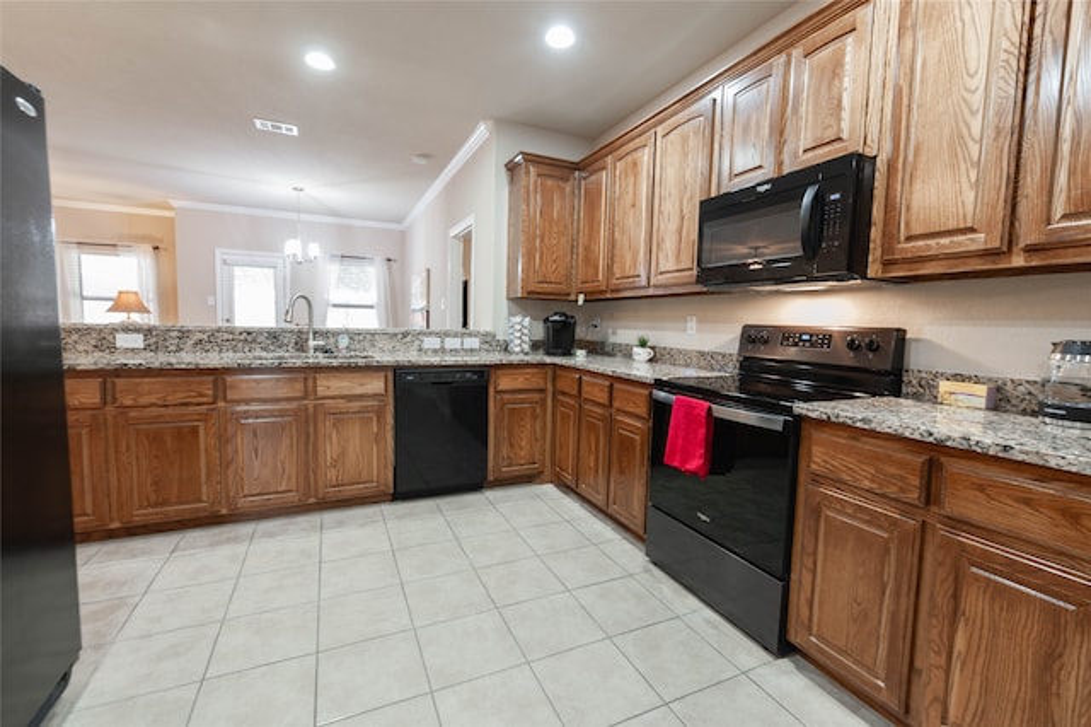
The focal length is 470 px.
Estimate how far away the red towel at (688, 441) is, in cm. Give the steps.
Endpoints: (696, 398), (684, 473)
Real span ≈ 31.8 cm
Span in the image = √((696 − 684)² + (473 − 398)²) = 76 px
Distance from the camera = focal length × real span ÷ span in the image = 470 × 31.8 ÷ 76 = 196.7 cm
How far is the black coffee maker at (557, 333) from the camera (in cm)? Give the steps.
Endpoints: (559, 311), (559, 355)
Real span ≈ 34.3 cm
Span in the image = 355 − 311 = 44 px
Distance from the camera = focal length × real span ÷ span in the image = 470 × 34.3 ÷ 44 = 366.4 cm
